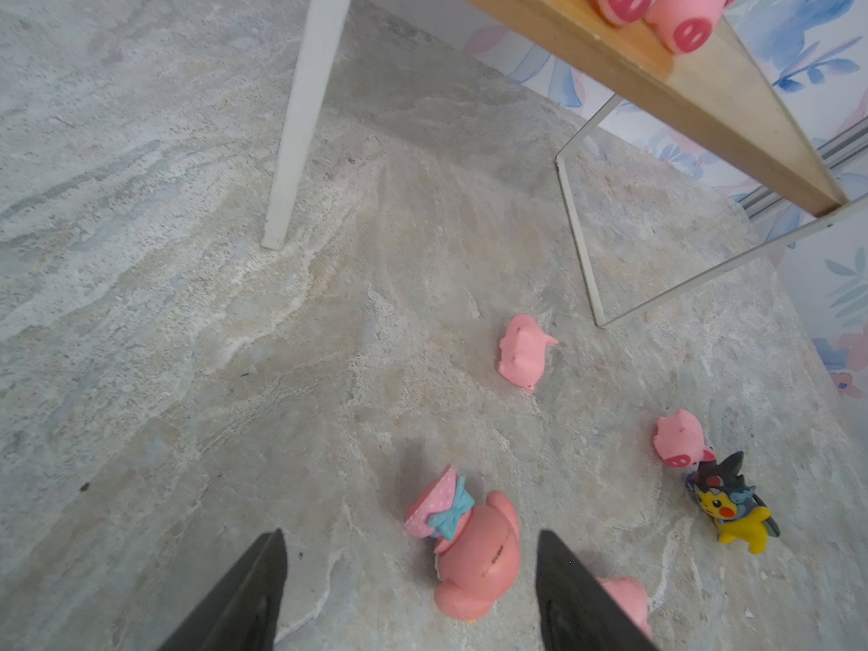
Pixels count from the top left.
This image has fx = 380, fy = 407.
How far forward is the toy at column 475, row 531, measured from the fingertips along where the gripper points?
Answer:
Approximately 58 millimeters.
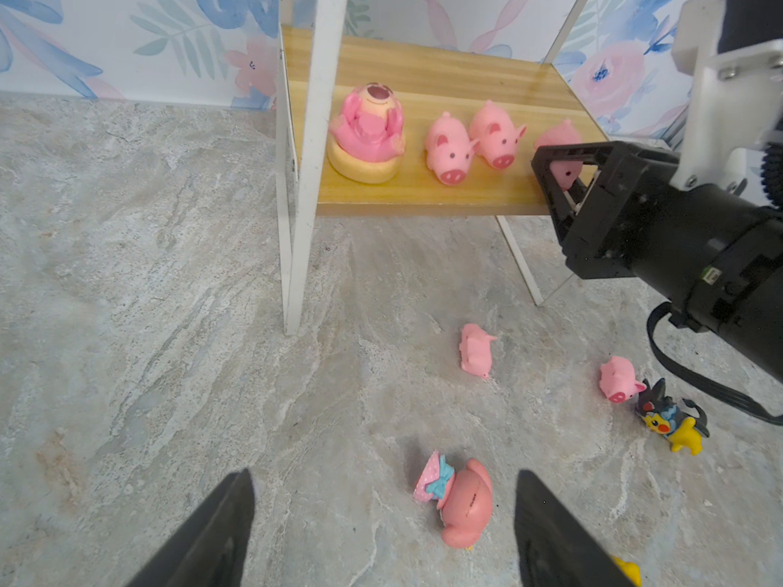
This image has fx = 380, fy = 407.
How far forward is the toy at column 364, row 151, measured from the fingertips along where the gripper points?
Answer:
Approximately 176 millimeters.
